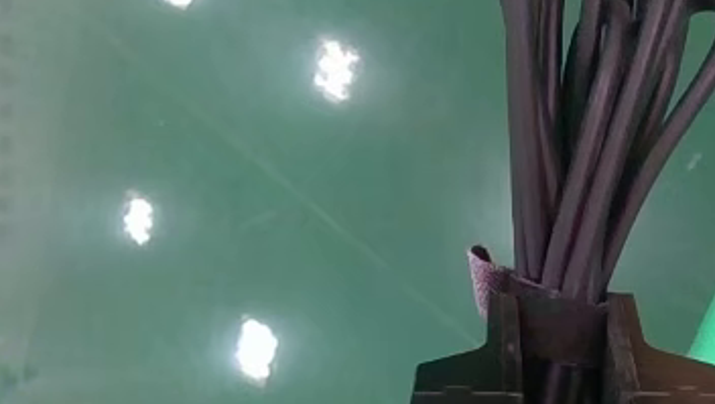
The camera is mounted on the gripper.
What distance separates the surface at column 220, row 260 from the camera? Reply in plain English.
Seen from the camera, the surface at column 220, row 260 lies at a depth of 862 mm.

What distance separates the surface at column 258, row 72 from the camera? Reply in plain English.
Seen from the camera, the surface at column 258, row 72 lies at a depth of 805 mm.

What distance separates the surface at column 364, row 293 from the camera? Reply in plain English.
Seen from the camera, the surface at column 364, row 293 lies at a depth of 693 mm.

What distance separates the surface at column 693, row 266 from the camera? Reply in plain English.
Seen from the camera, the surface at column 693, row 266 lies at a depth of 464 mm.

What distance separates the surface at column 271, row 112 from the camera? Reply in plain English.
Seen from the camera, the surface at column 271, row 112 lies at a depth of 791 mm.

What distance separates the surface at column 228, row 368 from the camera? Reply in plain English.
Seen from the camera, the surface at column 228, row 368 lies at a depth of 859 mm.

